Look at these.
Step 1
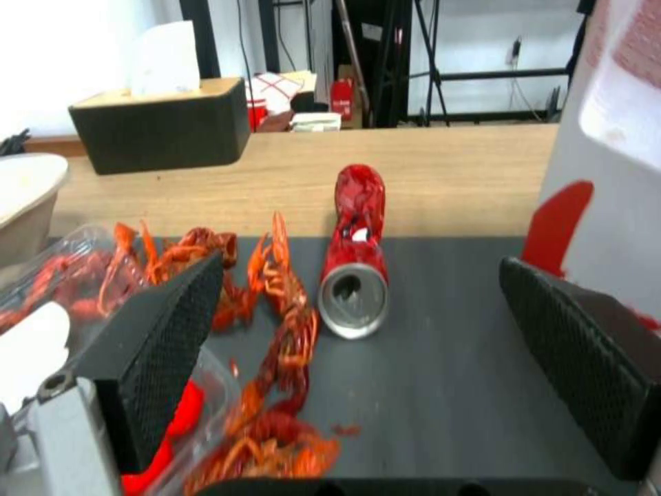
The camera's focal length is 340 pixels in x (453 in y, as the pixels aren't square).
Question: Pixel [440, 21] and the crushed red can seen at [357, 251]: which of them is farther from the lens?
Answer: It's pixel [440, 21].

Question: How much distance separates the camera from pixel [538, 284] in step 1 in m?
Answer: It's roughly 0.100 meters from the lens.

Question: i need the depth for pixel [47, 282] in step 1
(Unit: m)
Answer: Somewhere near 0.283 meters.

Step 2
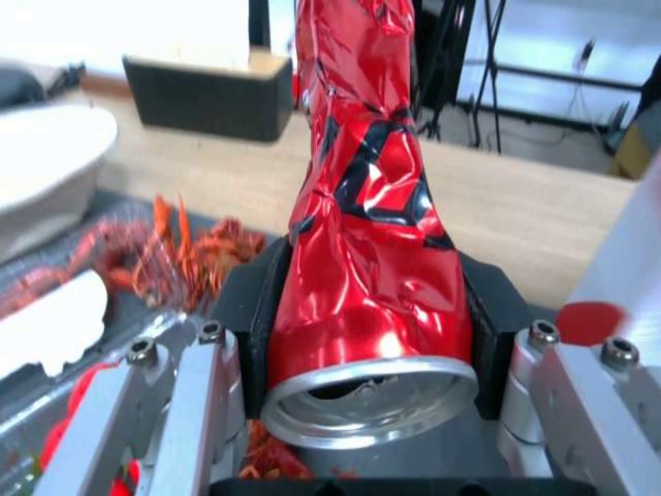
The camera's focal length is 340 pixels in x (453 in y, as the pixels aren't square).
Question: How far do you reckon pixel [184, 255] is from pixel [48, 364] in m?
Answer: 0.094 meters

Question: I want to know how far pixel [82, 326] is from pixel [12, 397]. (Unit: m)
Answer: I get 0.044 meters.

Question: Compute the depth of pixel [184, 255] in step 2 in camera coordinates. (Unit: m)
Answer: 0.253 meters, roughly.

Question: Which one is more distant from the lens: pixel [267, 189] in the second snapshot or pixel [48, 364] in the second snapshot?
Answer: That would be pixel [267, 189] in the second snapshot.

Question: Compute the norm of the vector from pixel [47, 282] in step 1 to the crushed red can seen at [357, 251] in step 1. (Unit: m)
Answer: Estimated: 0.267 meters.

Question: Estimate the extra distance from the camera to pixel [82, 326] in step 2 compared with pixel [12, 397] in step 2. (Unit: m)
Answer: 0.034 meters.

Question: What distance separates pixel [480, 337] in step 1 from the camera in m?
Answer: Approximately 0.260 meters.

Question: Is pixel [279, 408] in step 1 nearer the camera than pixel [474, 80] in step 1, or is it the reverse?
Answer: Going with pixel [279, 408] in step 1.

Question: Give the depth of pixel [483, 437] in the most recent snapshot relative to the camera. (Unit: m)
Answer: Somewhere near 0.200 meters.

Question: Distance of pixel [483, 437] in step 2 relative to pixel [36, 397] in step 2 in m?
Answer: Estimated: 0.263 meters.

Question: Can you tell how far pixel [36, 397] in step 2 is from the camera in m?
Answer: The camera is 0.188 meters from pixel [36, 397] in step 2.

